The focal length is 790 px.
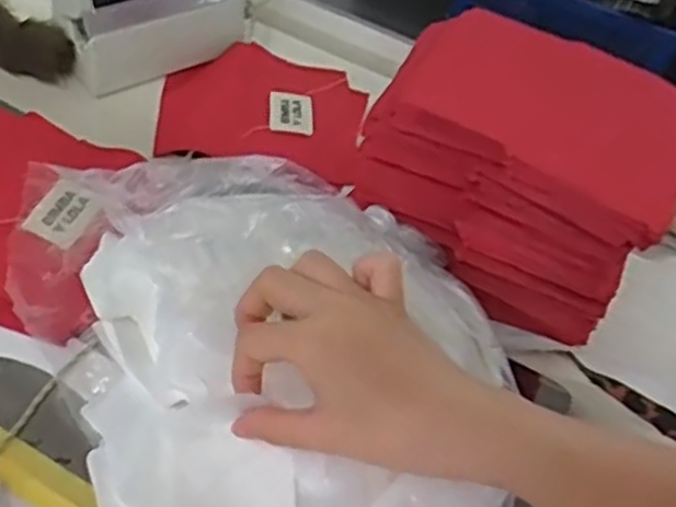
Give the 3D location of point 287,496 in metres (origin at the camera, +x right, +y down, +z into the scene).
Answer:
(-0.026, 0.121, 0.389)

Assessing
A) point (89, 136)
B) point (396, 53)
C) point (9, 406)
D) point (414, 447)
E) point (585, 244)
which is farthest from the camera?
point (396, 53)

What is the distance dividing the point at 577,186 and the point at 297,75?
28.5cm

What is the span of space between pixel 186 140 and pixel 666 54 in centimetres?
204.8

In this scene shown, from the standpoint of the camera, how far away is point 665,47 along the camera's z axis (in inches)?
89.40

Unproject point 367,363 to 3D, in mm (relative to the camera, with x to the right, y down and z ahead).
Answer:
(12, 49, 359)

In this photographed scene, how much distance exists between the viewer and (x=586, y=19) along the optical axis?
2158mm

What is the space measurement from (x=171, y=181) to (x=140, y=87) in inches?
8.51

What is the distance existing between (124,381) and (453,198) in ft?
0.755

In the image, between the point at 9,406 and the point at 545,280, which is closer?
the point at 9,406

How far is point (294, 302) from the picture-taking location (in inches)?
14.75

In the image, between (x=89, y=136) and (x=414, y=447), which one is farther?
(x=89, y=136)

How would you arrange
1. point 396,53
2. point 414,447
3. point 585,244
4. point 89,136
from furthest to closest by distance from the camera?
point 396,53
point 89,136
point 585,244
point 414,447

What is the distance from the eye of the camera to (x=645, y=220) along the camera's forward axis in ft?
1.536

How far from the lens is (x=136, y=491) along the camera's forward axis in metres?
0.377

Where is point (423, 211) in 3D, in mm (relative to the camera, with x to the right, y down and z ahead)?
(52, -26, 520)

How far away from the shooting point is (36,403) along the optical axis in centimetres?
39.9

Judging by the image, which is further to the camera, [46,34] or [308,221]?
[46,34]

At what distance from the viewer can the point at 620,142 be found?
1.658 ft

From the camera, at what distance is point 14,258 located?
0.409m

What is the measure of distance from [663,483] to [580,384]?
6.18 inches

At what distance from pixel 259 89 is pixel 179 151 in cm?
10.6

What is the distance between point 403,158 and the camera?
504 mm
